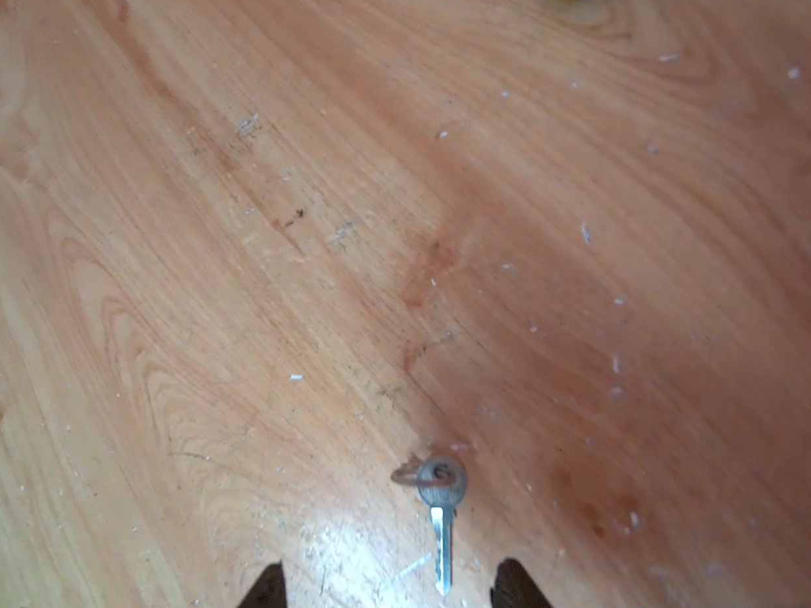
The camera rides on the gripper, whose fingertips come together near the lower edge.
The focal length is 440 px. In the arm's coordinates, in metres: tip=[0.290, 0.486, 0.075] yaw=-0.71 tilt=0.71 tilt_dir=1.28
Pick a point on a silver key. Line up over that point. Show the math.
Silver key: at (439, 478)
Where the gripper would land: (443, 525)
Gap right in the picture ≈ -0.001 m
Gap up in the picture ≈ 0.014 m
Picture right, in the arm's axes = (cos(yaw), sin(yaw)) = (cos(-0.71), sin(-0.71)) = (0.758, -0.652)
Picture up, in the arm's axes = (-sin(yaw), cos(yaw)) = (0.652, 0.758)
Move = gap right × picture right + gap up × picture up = -0.001 × (0.758, -0.652) + 0.014 × (0.652, 0.758) = (0.008, 0.011) m
Goal = tip + move = (0.290, 0.486) + (0.008, 0.011) = (0.298, 0.497) m
Distance to move = √(0.008² + 0.011²) = 0.014 m
Lined up to begin with (within 0.02 m)? 0.014 < 0.02, so yes
